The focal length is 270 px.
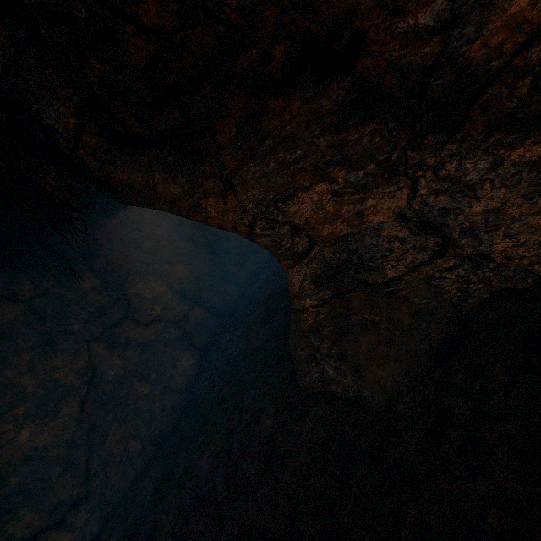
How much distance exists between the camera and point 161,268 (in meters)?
9.09

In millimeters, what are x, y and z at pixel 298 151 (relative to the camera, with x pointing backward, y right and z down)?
(-2773, 290, -1218)

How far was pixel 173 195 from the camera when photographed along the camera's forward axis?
2.80 m

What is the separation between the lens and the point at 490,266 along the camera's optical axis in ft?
8.28

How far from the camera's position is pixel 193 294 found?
9258 mm

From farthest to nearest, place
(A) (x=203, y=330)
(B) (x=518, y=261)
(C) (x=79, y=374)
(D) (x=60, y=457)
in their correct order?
(A) (x=203, y=330), (C) (x=79, y=374), (D) (x=60, y=457), (B) (x=518, y=261)

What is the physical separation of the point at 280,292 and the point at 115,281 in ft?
14.6

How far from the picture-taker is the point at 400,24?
1775mm

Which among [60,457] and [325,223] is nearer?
[325,223]

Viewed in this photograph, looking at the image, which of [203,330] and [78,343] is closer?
[78,343]

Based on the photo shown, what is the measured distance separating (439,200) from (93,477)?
7139 millimetres

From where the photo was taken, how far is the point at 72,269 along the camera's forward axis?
18.8ft

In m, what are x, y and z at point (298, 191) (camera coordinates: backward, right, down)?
(-3.00, 0.31, -0.88)

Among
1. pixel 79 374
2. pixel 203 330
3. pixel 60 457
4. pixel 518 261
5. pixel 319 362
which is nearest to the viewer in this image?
pixel 518 261

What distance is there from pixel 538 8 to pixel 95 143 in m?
3.28

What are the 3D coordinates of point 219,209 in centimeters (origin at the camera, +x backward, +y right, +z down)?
(-306, -58, -69)

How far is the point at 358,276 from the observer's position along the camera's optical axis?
10.7 ft

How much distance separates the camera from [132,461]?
5.25m

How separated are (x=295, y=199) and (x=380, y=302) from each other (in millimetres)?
1512

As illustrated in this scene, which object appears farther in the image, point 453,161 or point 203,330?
point 203,330

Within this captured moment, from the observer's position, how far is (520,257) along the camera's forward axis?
2.33m

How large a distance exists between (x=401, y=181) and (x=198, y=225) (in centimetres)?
961

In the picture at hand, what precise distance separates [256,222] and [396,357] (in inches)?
82.3
